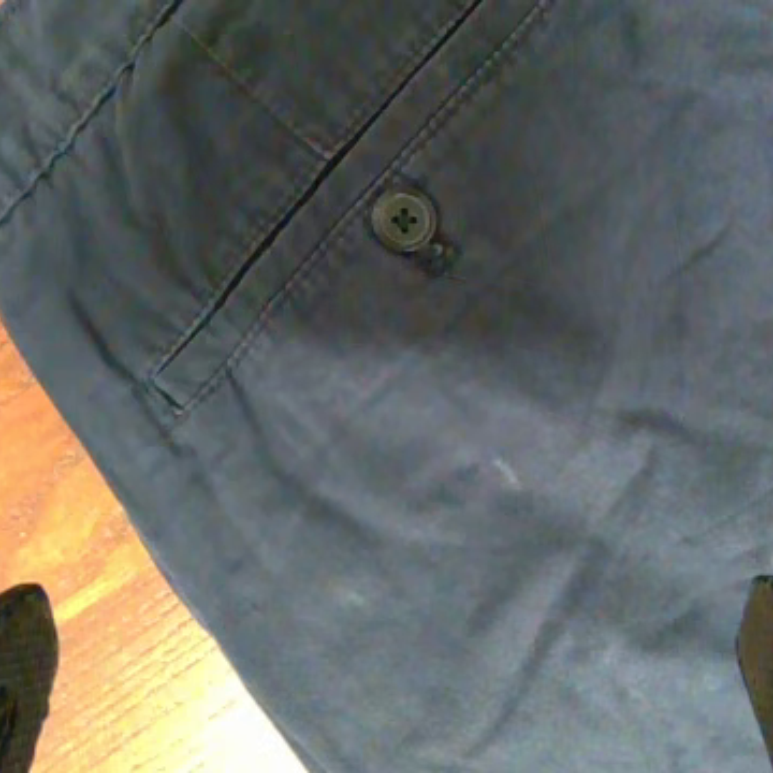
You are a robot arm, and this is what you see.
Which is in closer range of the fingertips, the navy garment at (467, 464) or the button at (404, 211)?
That's the navy garment.

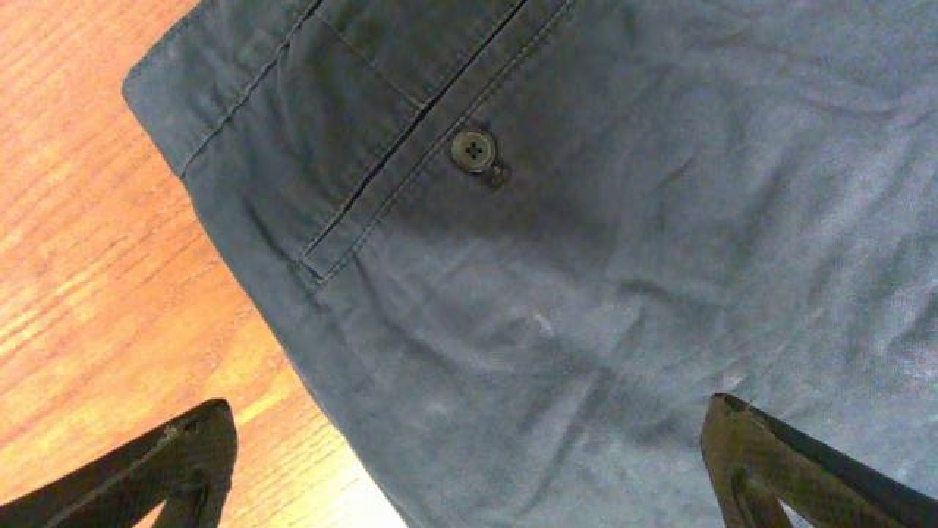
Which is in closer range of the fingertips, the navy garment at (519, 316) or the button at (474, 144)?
That's the navy garment.

